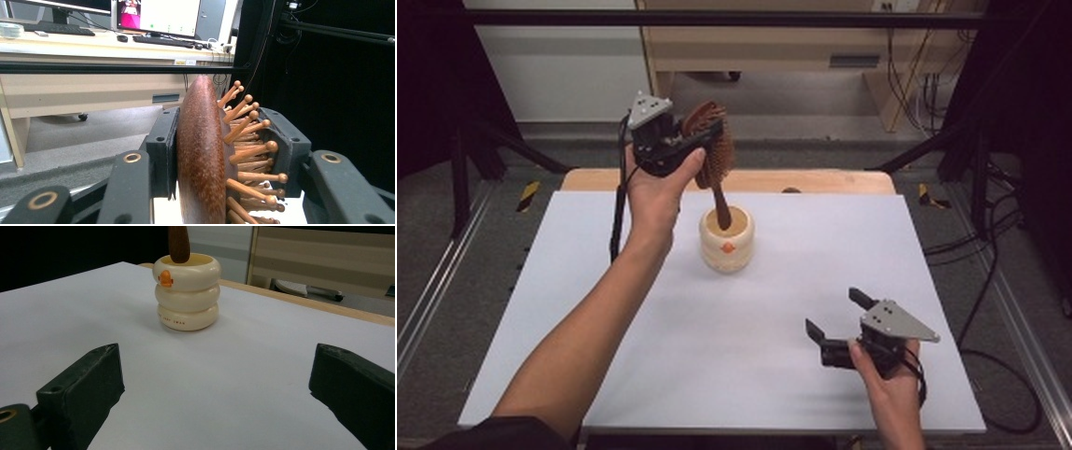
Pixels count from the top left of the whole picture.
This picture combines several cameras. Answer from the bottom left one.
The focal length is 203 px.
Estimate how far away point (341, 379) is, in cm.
7.5
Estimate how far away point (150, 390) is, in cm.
22.2
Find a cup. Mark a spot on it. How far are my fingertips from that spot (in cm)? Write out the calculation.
Where the fingertips would meet: at (212, 349), depth ≈ 11.2 cm
Cup: at (186, 296), depth ≈ 28.3 cm
Ahead = object depth - fingertip depth = 28.3 - 11.2 = 17.1 cm
Right of the fingertips ≈ -2.3 cm
Down from the fingertips ≈ -6.4 cm
Straight-line distance = √(ahead² + right² + down²) = √(17.1² + (-2.3)² + (-6.4)²) = 18.4 cm
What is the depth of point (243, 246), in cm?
142.0
